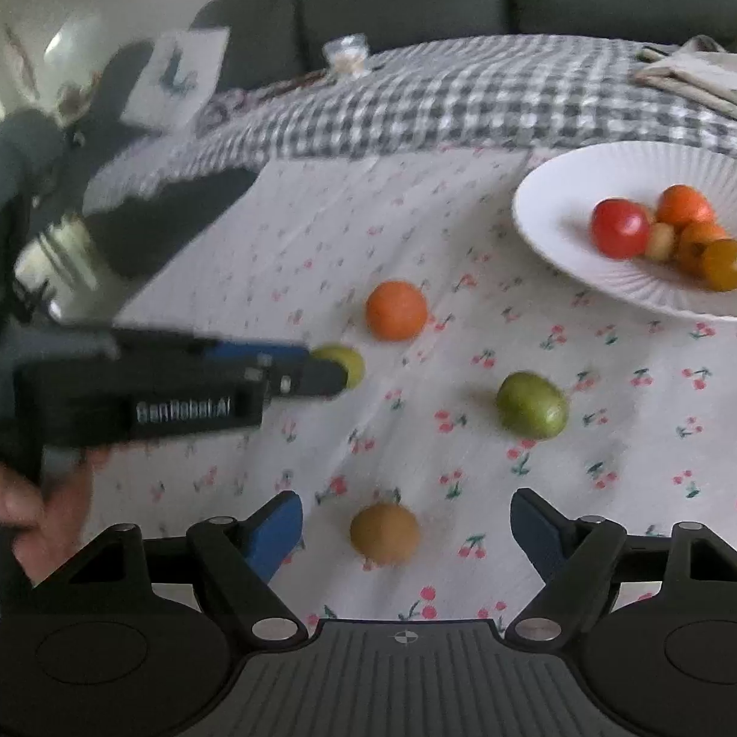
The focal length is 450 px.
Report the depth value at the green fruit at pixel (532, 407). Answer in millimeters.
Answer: 193 millimeters.
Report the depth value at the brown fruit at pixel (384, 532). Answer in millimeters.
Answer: 174 millimeters.
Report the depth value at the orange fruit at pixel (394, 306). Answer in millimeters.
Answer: 256 millimeters.
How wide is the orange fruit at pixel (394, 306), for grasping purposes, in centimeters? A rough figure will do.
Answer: 4 centimeters.
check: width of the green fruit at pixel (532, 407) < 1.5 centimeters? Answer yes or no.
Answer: No.
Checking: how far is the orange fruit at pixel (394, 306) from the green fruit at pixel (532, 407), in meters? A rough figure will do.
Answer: 0.10 meters.
